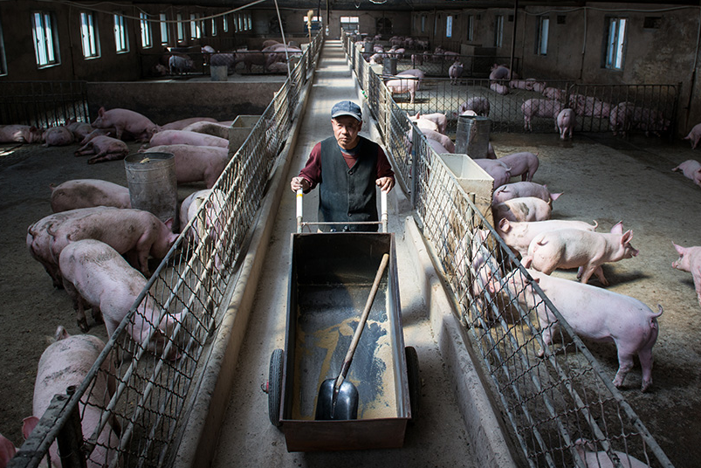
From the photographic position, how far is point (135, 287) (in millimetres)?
4546

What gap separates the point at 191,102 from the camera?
14240mm

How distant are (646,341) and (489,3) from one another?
724 inches

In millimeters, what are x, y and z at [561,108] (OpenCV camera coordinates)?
(5184, -3075, 14044)

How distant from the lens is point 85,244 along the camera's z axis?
503 cm

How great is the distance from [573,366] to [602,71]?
48.5ft

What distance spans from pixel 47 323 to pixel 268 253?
2.03 m

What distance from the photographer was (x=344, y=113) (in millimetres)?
3680

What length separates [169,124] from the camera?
1194cm

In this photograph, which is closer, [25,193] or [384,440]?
[384,440]

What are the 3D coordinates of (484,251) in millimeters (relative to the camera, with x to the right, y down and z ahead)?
(997, 126, 4256)

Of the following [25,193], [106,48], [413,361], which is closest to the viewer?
[413,361]

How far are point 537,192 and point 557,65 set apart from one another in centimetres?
1462

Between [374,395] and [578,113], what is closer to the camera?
[374,395]

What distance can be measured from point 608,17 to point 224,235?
52.0ft

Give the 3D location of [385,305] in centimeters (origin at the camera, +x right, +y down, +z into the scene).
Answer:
(25, 51, 408)

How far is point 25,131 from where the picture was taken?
12.2 meters

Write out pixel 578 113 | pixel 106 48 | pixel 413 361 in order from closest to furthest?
pixel 413 361, pixel 578 113, pixel 106 48

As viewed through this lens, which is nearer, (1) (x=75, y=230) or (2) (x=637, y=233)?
(1) (x=75, y=230)

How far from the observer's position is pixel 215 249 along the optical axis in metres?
4.17

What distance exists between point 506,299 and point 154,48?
988 inches

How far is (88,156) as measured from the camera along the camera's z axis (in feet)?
36.3

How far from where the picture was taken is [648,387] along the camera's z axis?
13.7 ft
